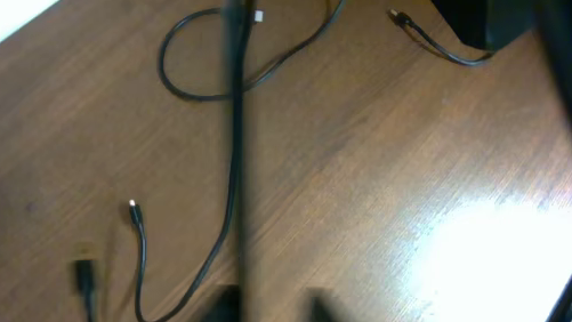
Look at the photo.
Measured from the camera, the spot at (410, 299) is 42.1 cm away.
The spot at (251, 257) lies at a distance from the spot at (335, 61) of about 28.6 cm.
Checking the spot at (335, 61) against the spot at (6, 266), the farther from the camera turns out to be the spot at (335, 61).
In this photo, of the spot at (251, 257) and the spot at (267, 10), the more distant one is the spot at (267, 10).
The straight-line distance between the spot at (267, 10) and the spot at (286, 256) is 34.3 cm.
